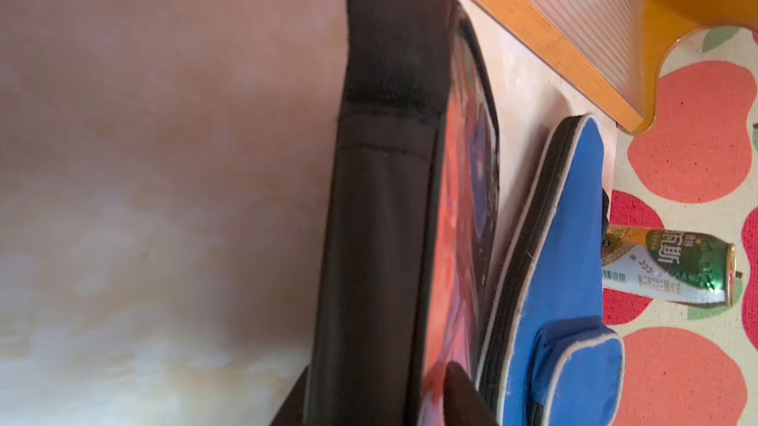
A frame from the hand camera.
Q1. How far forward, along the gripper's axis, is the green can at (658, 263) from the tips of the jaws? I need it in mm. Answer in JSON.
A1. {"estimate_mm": 199}

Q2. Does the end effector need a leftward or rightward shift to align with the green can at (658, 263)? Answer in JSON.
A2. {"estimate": "right"}

